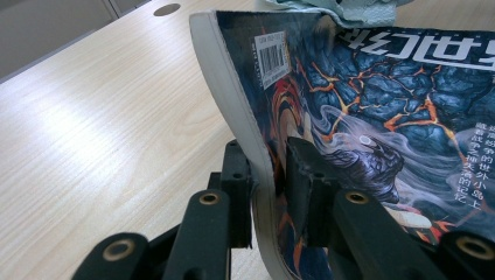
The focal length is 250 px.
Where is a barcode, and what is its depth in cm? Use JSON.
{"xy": [271, 57], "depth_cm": 10.3}
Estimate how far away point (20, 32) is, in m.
1.427
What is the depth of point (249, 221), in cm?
7.9
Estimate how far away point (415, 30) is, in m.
0.237
